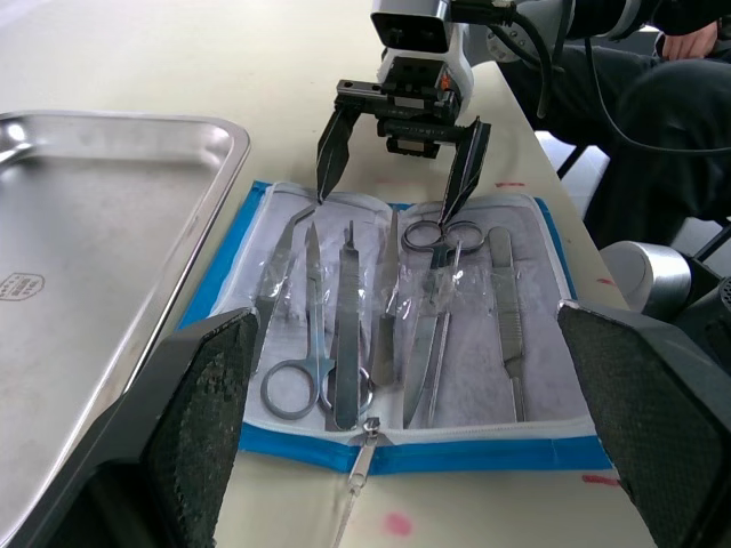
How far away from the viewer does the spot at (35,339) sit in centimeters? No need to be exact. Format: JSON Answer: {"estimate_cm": 22}
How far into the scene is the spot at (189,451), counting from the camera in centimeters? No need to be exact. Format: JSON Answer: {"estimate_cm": 6}
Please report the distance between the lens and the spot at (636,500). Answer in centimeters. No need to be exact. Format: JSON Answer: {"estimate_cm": 7}
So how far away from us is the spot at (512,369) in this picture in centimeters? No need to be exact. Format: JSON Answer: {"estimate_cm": 20}
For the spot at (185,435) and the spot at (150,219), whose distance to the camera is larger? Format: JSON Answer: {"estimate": "spot at (150,219)"}
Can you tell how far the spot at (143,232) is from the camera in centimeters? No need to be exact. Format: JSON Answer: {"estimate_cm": 27}
